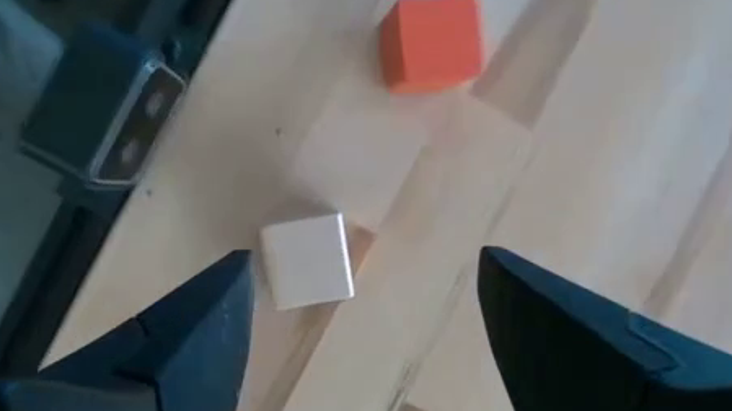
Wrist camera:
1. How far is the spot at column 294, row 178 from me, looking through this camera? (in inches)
Roughly 8.3 in.
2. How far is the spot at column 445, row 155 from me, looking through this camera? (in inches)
Roughly 8.7 in.
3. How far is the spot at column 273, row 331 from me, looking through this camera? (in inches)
Roughly 8.4 in.
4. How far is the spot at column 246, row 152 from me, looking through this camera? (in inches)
Roughly 8.1 in.
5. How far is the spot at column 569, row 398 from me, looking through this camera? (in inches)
Roughly 3.1 in.
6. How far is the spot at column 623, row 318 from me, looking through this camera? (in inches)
Roughly 3.1 in.
